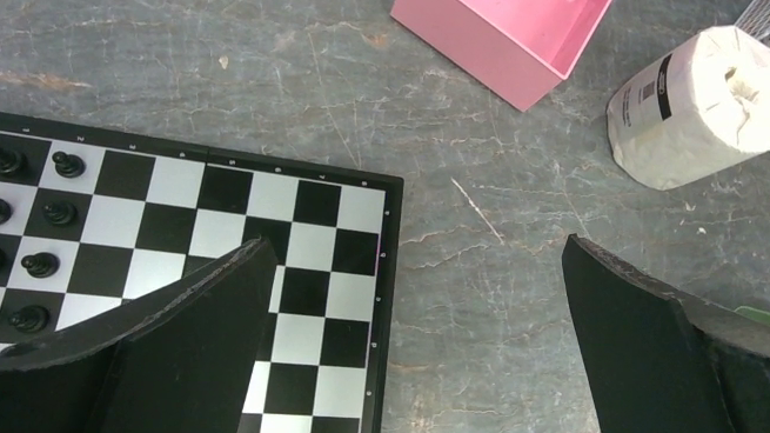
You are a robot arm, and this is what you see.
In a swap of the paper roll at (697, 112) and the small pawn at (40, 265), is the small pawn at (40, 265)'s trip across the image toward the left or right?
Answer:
right
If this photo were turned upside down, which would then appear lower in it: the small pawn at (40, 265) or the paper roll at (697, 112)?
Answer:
the paper roll
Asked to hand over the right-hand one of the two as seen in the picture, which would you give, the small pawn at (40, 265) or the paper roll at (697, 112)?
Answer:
the paper roll
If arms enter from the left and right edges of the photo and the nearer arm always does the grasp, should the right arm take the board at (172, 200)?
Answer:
no
